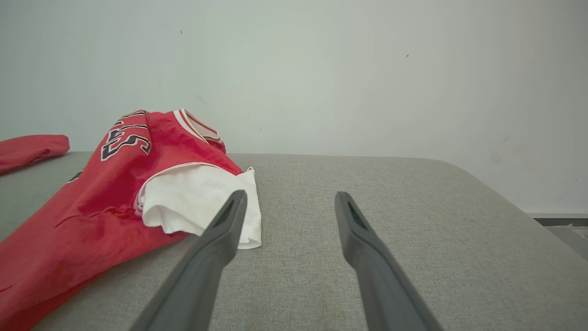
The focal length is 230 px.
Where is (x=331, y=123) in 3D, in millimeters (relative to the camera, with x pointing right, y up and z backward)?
(108, 111, -606)

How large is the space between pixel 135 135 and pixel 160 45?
0.400 meters

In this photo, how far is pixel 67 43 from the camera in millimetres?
540

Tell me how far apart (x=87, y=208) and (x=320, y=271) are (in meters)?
0.210

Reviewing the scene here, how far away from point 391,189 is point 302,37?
0.399m

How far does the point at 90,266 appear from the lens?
0.168m

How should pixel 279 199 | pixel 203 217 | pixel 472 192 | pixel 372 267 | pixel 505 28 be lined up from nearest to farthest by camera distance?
pixel 372 267
pixel 203 217
pixel 279 199
pixel 472 192
pixel 505 28

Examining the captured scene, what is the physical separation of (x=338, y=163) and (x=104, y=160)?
1.085ft

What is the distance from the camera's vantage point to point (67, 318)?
0.164 m

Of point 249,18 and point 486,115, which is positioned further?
point 486,115

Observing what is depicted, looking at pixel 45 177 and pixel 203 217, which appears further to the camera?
pixel 45 177

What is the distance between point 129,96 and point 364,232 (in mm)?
714

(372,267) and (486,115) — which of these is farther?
(486,115)

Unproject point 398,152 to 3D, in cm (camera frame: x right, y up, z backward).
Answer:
(30.2, 3.5, -63.8)

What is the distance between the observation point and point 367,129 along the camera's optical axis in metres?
0.611

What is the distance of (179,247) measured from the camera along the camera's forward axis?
221mm

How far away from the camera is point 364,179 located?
1.165ft

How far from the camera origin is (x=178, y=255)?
213 mm

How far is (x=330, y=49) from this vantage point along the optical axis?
0.527 m

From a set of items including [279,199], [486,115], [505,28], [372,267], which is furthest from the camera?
[486,115]

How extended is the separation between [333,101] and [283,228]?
0.423 metres

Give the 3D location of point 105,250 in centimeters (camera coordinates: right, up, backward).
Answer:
(-14.8, -6.8, -17.5)

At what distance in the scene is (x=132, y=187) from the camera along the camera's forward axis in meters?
0.230
